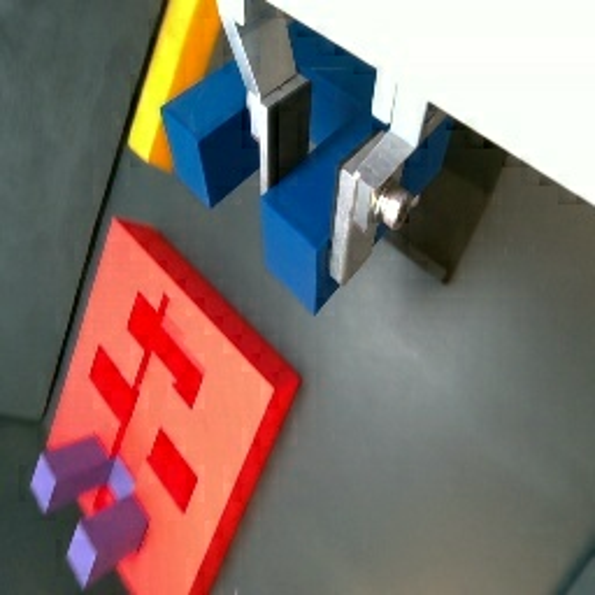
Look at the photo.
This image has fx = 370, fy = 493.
the spot at <498, 472> camera distance (millimetres) = 264
more remote of the spot at <242, 382> and the spot at <112, 363> = spot at <112, 363>
the spot at <182, 563> depth (from camera) (millimetres) = 334
